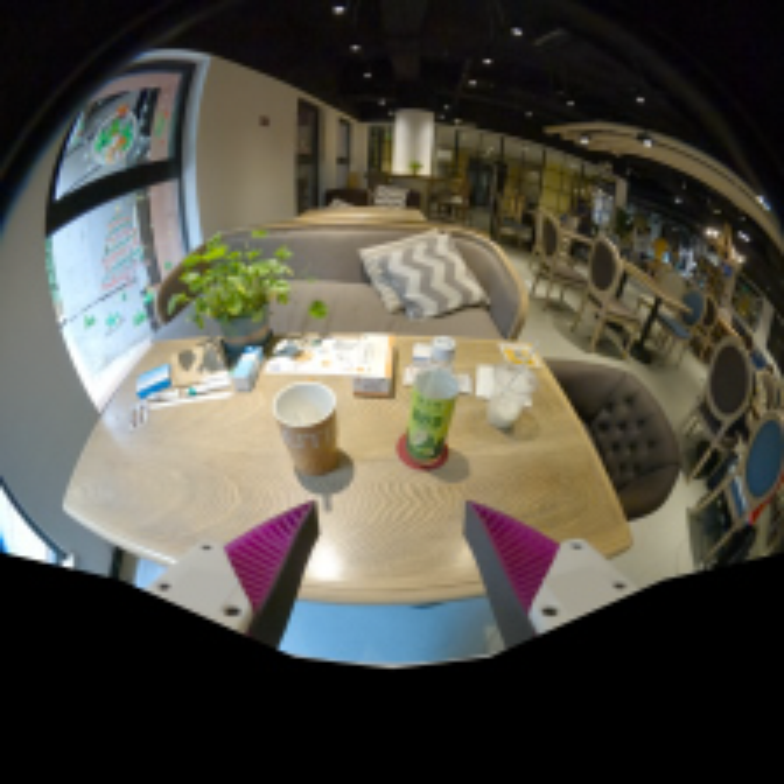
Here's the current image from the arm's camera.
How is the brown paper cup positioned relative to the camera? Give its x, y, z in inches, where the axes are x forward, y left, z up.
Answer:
(15.2, 4.3, -2.0)
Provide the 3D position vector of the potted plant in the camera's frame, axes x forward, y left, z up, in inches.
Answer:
(22.6, 13.8, 8.7)
